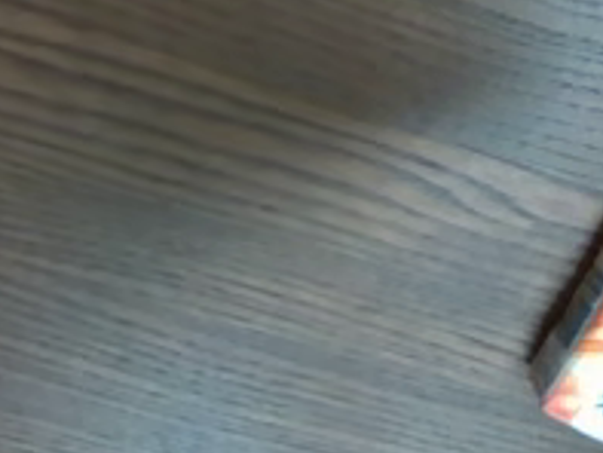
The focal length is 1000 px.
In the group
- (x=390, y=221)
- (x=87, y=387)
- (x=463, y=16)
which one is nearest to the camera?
(x=463, y=16)

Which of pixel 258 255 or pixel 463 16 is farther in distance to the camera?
pixel 258 255

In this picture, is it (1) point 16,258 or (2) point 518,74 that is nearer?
(2) point 518,74

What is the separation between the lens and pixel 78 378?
0.319 m

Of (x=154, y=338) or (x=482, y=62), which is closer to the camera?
(x=482, y=62)

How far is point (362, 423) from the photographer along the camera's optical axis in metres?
0.317

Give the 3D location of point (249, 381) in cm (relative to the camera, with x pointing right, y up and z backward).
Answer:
(-1.4, -4.6, -31.5)

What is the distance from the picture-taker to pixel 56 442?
0.326 metres

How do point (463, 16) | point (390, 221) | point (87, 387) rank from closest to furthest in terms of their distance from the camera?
1. point (463, 16)
2. point (390, 221)
3. point (87, 387)

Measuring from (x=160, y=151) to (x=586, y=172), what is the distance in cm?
11.9

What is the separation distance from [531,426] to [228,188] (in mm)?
120

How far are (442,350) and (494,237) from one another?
0.040m

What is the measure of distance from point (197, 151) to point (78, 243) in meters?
0.043

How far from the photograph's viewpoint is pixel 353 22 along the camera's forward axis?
276 mm

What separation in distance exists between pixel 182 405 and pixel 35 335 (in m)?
0.045

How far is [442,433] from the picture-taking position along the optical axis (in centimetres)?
31.6

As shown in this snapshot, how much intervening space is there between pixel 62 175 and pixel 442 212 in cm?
10.4

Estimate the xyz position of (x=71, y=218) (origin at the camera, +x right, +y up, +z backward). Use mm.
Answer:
(-60, 2, -302)

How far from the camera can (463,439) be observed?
0.317 m

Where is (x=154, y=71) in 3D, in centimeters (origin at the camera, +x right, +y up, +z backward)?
(-3.7, 4.2, -28.6)

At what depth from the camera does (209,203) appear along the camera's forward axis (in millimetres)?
297

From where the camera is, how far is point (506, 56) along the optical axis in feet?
0.902

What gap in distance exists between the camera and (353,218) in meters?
0.295
